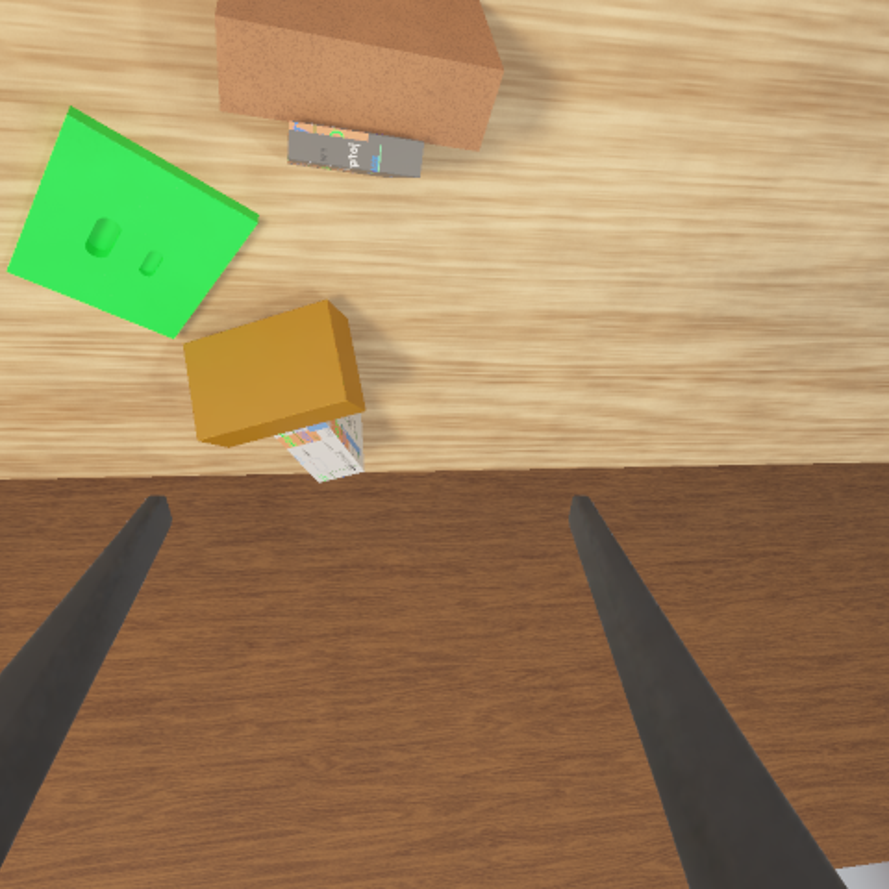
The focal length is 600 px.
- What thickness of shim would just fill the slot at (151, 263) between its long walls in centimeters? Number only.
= 1.0
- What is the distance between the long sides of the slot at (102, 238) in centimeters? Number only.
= 1.5
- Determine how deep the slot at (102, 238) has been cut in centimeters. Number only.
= 0.9
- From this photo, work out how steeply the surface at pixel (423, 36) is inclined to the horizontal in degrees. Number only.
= 90
